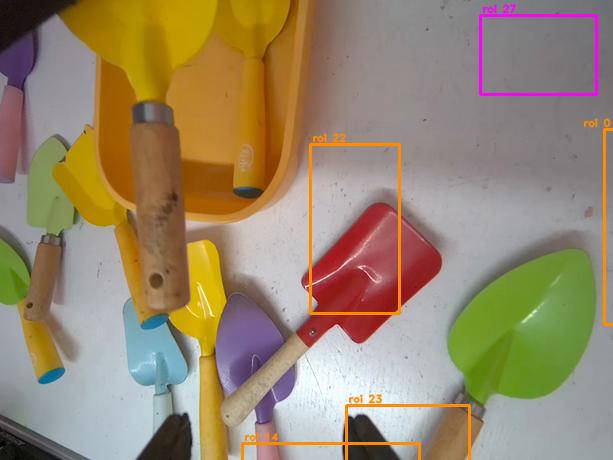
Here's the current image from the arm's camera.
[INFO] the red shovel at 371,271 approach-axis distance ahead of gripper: 14.7 cm
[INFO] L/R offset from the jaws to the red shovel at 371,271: right by 7.3 cm
